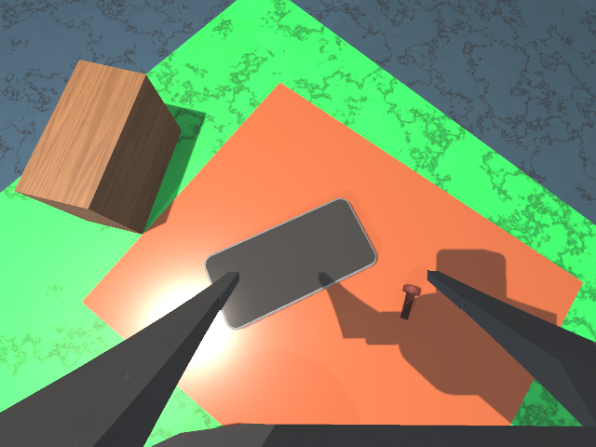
Depth check: is the block seen at (103, 148) in front of the phone seen at (291, 262) from the camera's point of view?
A: No
B: Yes

B: Yes

The point at (567, 73) — depth?
A: 2.21m
B: 0.80m
C: 1.33m

C: 1.33m

Compute the depth of the point at (52, 43) in camera coordinates.
A: 0.18m
B: 0.68m
C: 0.34m
D: 1.33m

D: 1.33m

If I'm looking through this camera, how far away is the bolt seen at (409, 300)?
A: 0.14m
B: 0.20m
C: 0.29m

C: 0.29m

